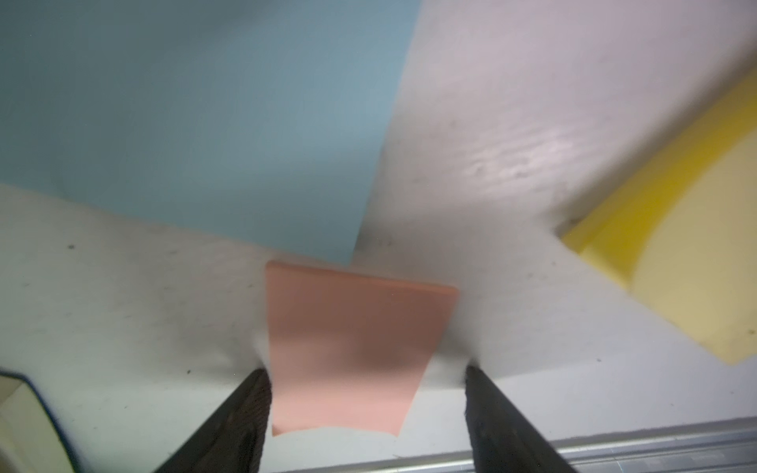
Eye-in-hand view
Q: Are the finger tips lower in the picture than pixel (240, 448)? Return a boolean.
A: False
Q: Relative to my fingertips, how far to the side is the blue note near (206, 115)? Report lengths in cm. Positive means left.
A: +2.8
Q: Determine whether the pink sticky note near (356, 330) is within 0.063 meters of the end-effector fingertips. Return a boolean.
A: True
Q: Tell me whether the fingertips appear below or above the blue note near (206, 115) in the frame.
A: Below
